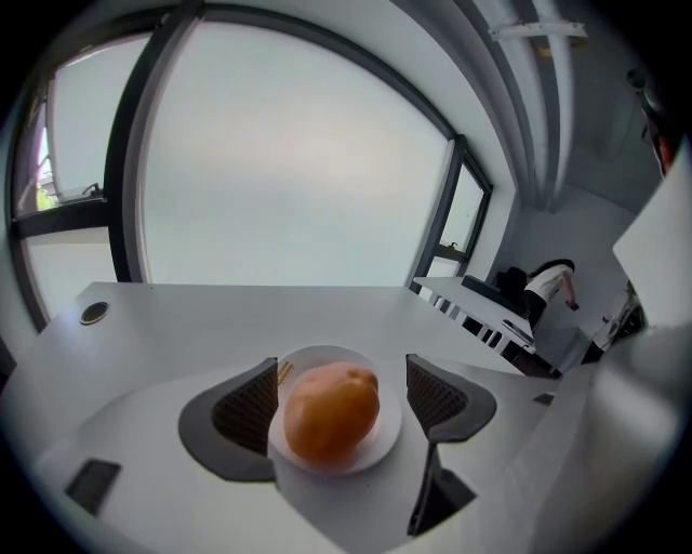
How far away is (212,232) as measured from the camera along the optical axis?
513 mm

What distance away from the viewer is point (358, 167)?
68.5 cm

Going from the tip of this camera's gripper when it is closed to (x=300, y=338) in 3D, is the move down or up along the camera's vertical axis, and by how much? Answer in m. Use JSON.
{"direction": "down", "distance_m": 0.058}

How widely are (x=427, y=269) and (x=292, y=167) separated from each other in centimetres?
111.3

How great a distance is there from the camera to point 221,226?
52.4cm

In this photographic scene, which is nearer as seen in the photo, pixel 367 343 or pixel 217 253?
pixel 367 343

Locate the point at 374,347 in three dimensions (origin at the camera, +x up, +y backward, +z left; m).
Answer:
(-0.140, -0.305, -0.056)

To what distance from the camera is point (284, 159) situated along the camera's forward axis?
53.1 centimetres

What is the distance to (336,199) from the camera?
712mm

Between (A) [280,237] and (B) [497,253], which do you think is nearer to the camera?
(A) [280,237]

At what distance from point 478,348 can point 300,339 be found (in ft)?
1.49

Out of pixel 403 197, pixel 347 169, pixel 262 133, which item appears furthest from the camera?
pixel 403 197

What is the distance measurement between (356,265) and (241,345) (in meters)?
0.78

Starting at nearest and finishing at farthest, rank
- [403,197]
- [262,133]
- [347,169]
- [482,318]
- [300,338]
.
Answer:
[300,338] → [262,133] → [482,318] → [347,169] → [403,197]

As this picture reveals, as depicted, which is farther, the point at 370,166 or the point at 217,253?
the point at 370,166

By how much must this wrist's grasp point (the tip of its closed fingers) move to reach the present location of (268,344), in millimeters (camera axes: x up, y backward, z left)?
(-61, -140, 139)

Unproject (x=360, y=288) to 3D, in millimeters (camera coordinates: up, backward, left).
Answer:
(-36, -521, -46)

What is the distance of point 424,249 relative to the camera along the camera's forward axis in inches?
45.14

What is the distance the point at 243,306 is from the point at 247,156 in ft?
1.78

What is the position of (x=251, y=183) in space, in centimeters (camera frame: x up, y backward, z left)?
(35.2, -51.4, 35.5)

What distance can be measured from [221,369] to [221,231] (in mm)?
557

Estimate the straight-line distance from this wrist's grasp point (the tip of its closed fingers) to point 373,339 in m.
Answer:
0.23

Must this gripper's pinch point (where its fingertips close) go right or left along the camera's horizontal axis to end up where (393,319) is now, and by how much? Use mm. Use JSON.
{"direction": "right", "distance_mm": 112}

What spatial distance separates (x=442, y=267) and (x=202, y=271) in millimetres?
1763

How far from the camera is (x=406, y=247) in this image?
3.612 ft

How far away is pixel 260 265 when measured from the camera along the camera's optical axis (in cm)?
67.3

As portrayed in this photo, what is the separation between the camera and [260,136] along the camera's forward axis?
446 millimetres
